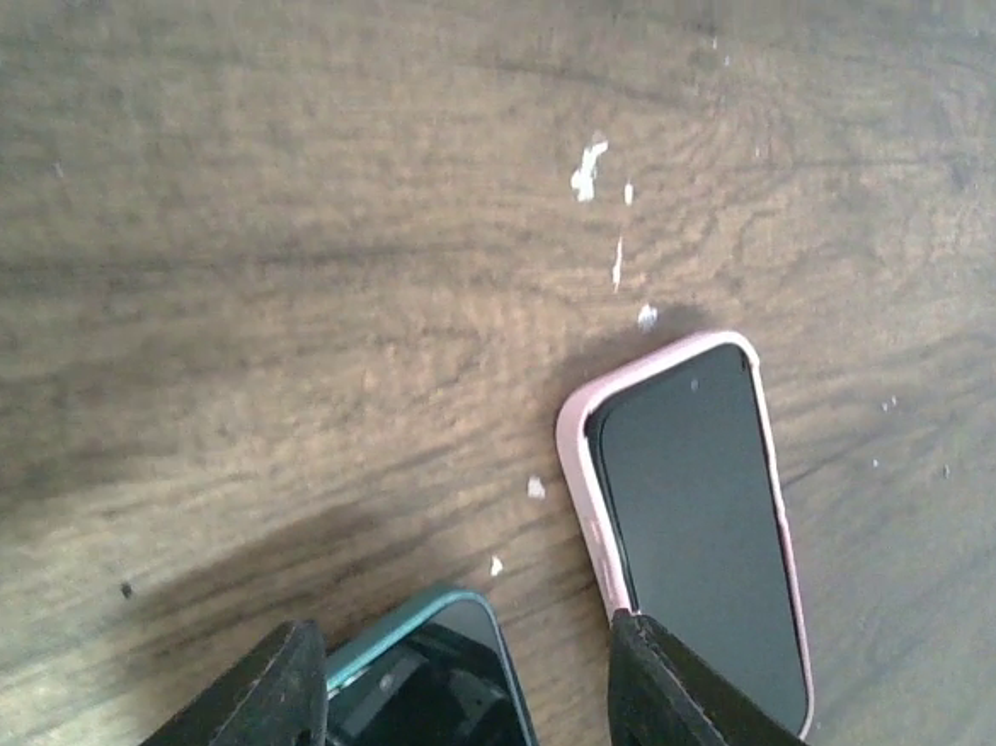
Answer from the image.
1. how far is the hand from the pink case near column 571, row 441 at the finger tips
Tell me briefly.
Distance from the fingertips to the pink case: 8.7 centimeters.
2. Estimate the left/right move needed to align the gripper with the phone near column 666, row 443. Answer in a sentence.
Seen from the wrist camera, the phone near column 666, row 443 is offset from the fingertips by 5.6 centimeters to the right.
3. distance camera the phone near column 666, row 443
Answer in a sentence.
Along the camera's viewing axis, the phone near column 666, row 443 is 18.6 centimeters out.
